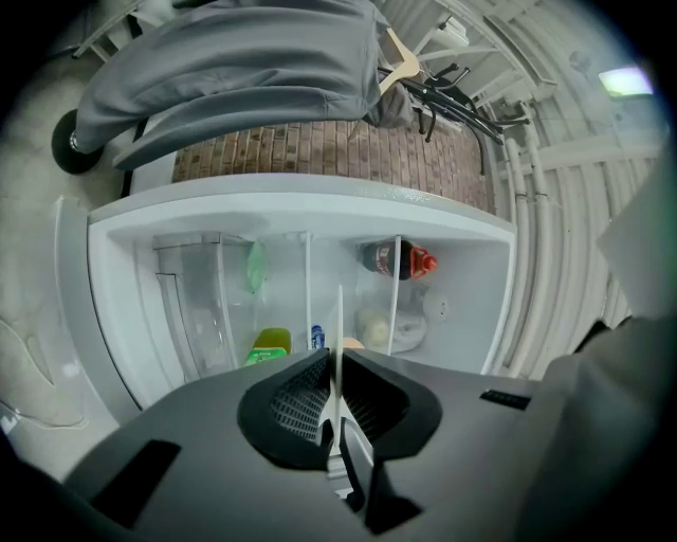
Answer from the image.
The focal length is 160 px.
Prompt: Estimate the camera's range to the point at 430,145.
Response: 78.3 centimetres

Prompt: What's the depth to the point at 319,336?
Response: 51.2 centimetres

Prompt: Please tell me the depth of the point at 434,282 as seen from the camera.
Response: 47.6 centimetres

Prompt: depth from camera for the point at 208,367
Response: 24.9 centimetres

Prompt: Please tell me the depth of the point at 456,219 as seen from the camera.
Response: 19.6 centimetres

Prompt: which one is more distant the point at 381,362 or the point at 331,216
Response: The point at 331,216

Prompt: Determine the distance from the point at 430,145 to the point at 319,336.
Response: 124.0 centimetres

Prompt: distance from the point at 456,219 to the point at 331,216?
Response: 18.1 centimetres

